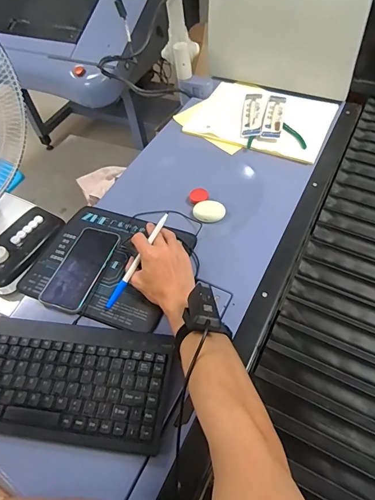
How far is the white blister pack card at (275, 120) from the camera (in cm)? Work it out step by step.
Edge pixels: (276, 95), (270, 139)
Real size parallel to the image plane ≈ 10.5 cm
Size in pixels = √((276 - 270)² + (139 - 95)²) = 44 px
Focal length ≈ 340 px
Distance = focal length × real size / size in pixels = 340 × 10.5 / 44 = 81.1 cm
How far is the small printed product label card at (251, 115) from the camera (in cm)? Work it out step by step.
Edge pixels: (252, 93), (250, 137)
Real size parallel to the image plane ≈ 10.4 cm
Size in pixels = √((252 - 250)² + (137 - 93)²) = 44 px
Distance = focal length × real size / size in pixels = 340 × 10.4 / 44 = 80.4 cm
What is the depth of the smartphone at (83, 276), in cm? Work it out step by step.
Edge pixels: (101, 230), (56, 308)
Real size parallel to the image plane ≈ 15.4 cm
Size in pixels = √((101 - 56)² + (308 - 230)²) = 90 px
Distance = focal length × real size / size in pixels = 340 × 15.4 / 90 = 58.2 cm
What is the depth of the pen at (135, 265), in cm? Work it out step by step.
Edge pixels: (167, 213), (106, 309)
Real size parallel to the image plane ≈ 17.9 cm
Size in pixels = √((167 - 106)² + (309 - 213)²) = 114 px
Distance = focal length × real size / size in pixels = 340 × 17.9 / 114 = 53.4 cm
